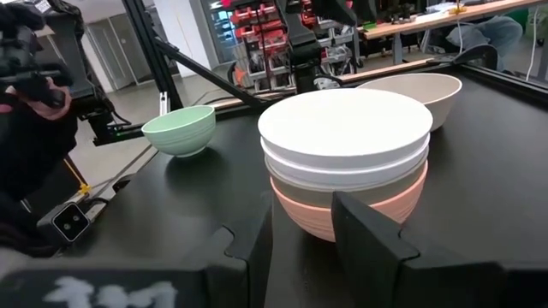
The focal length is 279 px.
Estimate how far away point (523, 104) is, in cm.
44.5
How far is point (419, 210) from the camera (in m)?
0.300
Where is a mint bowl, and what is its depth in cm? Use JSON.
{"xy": [178, 128], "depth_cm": 50.5}
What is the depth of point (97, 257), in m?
0.357
